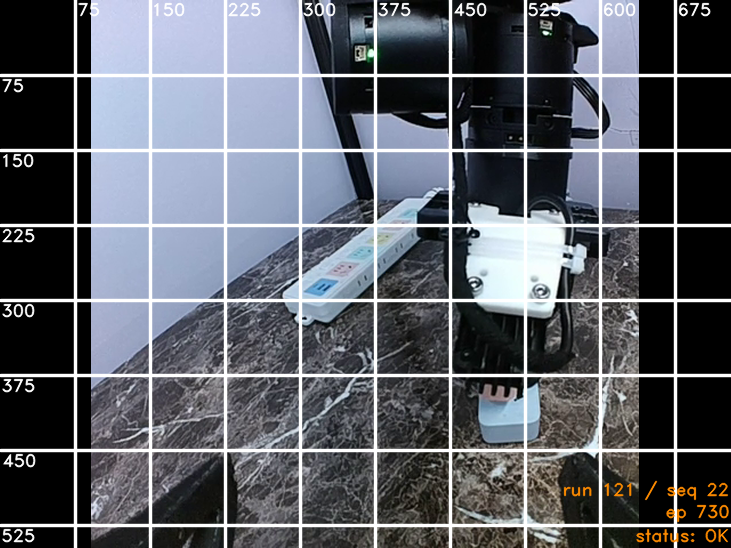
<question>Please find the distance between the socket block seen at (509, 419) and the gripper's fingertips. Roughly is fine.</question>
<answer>I'd put it at 0.18 meters.</answer>
